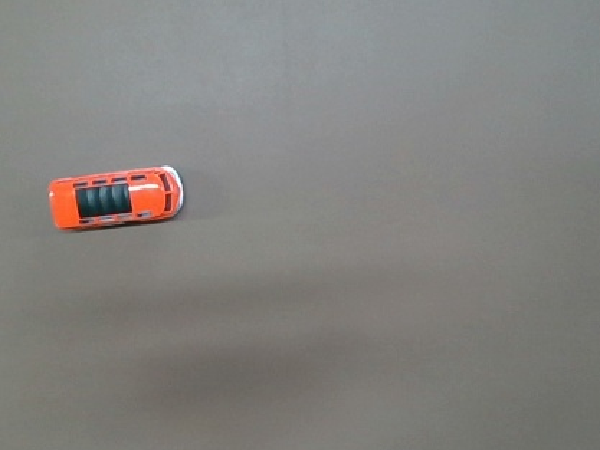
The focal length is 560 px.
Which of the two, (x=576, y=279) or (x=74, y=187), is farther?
(x=576, y=279)

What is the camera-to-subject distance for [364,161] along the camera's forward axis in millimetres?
576

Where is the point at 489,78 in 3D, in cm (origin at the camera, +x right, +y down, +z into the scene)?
(18.8, -14.6, 57.7)

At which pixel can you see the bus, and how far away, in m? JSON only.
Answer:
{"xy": [115, 199], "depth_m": 0.511}

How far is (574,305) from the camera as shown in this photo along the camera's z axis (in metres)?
0.619

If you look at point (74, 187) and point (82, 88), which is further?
point (82, 88)

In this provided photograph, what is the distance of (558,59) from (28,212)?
1.824ft

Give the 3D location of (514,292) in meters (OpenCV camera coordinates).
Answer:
(0.228, 0.073, 0.610)

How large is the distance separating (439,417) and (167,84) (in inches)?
18.10

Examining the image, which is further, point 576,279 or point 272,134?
point 576,279

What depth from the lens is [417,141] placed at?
1.898ft

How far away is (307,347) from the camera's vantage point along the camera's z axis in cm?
59.6

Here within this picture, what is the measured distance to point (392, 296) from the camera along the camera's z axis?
598 mm

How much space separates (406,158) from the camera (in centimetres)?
58.0

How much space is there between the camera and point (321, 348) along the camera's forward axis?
598 millimetres

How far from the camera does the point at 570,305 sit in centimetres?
61.8

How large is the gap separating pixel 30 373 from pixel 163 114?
31.1 cm

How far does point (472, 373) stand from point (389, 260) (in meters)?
0.159
